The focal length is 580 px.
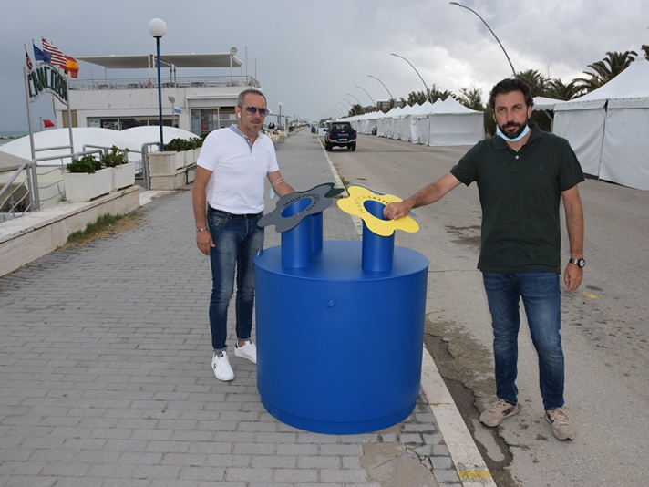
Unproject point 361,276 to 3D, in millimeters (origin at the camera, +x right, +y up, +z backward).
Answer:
(193, -174, -3043)

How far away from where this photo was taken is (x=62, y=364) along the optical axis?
414 centimetres

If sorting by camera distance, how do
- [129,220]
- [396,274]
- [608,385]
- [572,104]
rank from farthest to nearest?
[572,104] > [129,220] > [608,385] > [396,274]

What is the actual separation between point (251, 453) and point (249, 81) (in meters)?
50.3

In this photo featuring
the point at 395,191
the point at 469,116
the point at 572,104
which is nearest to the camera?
the point at 395,191

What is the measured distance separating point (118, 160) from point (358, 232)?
4.89 meters

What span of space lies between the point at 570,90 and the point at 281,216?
41.6 metres

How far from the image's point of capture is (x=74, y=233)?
842cm

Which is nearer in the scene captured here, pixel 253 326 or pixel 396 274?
pixel 396 274

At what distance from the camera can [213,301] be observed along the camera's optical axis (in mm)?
3883

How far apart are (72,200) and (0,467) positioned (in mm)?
6998

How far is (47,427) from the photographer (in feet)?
10.7

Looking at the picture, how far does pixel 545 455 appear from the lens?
3166mm

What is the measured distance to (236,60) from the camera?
2217 inches

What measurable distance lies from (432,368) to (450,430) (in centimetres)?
90

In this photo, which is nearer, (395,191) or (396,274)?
(396,274)

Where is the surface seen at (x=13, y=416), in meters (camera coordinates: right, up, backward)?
(-1.84, -1.02, -3.38)

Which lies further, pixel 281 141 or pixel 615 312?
pixel 281 141

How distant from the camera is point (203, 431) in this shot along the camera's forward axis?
326 centimetres

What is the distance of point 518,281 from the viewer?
10.6 feet

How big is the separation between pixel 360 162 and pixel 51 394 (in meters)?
22.5

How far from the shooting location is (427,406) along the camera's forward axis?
11.9ft

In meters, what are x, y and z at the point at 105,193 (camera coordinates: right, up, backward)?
(-3.83, 0.87, -10.05)
